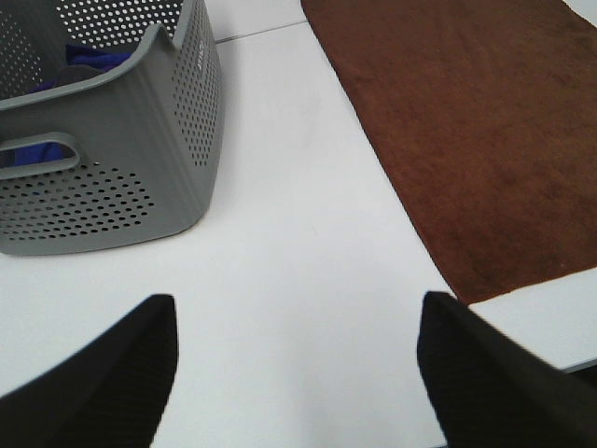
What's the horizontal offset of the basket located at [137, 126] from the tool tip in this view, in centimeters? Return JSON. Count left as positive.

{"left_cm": 11.8}

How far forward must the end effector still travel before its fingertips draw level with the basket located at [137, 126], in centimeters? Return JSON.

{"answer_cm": 25.1}

